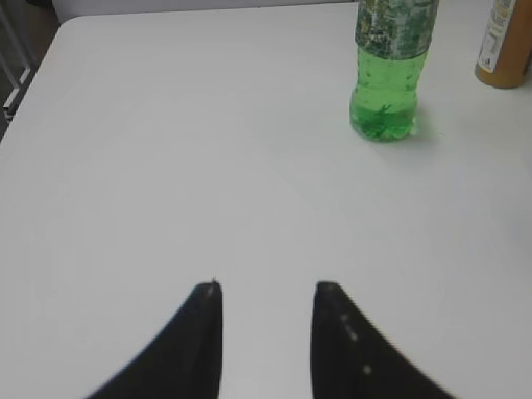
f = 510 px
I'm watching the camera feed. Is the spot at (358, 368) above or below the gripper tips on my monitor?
Below.

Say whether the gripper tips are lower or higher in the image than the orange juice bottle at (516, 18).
Lower.

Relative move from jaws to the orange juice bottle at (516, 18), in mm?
Right: 228 mm, then up: 51 mm, then forward: 384 mm.

